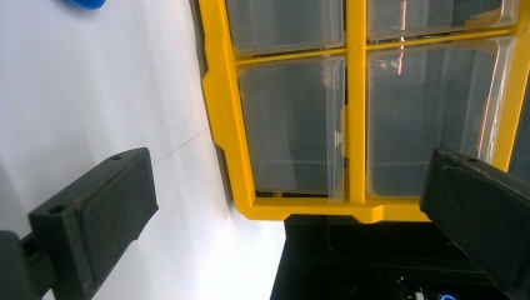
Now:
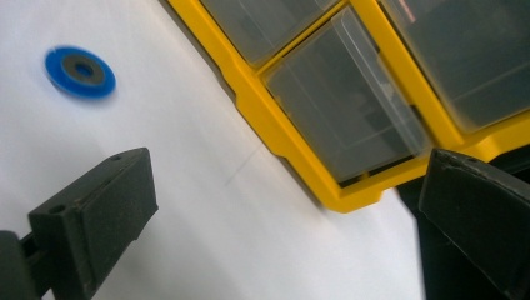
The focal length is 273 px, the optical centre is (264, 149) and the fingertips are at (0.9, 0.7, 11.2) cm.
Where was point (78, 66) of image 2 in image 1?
out of view
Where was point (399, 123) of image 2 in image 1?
[331, 165]
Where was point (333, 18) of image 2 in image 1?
[328, 58]
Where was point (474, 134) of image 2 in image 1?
[373, 199]
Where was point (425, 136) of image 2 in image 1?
[342, 184]
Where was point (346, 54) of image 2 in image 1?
[321, 92]
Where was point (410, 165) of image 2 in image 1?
[320, 202]
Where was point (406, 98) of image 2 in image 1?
[345, 151]
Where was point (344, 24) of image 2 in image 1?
[335, 69]
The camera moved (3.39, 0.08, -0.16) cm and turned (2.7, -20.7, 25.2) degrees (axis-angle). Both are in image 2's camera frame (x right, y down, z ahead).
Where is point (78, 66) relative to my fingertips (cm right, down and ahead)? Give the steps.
Match in image 1: out of view, so can't triangulate
Depth by eye ≈ 12.8 cm
Right of the camera = (x − centre x) × depth ÷ focal length = (78 − 264) × 12.8 ÷ 273 = -8.7 cm
Down from the camera = (y − centre y) × depth ÷ focal length = (66 − 149) × 12.8 ÷ 273 = -3.9 cm
Offset = (right, down, depth) − fingertips = (-8.7, -3.9, 12.8) − (0.9, 0.7, 11.2) = (-9.6, -4.6, 1.6) cm
Between the fingers? no
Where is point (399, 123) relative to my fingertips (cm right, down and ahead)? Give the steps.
Match in image 1: (331, 165)
Lens distortion: small
With the camera's turn undone = (331, 165) rotated by (-2.7, 20.7, -25.2) degrees = (452, 122)
Parallax in x = 452 − 399 = 53 px
Pixels from centre = 452 − 264 = 188 px
Depth = (focal length × move right − pixels from centre × move ahead) ÷ parallax = (273 × 3.39 − 188 × (-0.16)) ÷ 53 = (925.47 − (-30.08)) ÷ 53 = 955.55 ÷ 53 = 18.0 cm
Right of the camera = (x − centre x) × depth ÷ focal length = (399 − 264) × 18.0 ÷ 273 = 8.9 cm
Down from the camera = (y − centre y) × depth ÷ focal length = (123 − 149) × 18.0 ÷ 273 = -1.7 cm
Offset = (right, down, depth) − fingertips = (8.9, -1.7, 18.0) − (0.9, 0.7, 11.2) = (8.0, -2.4, 6.8) cm
Between the fingers? no
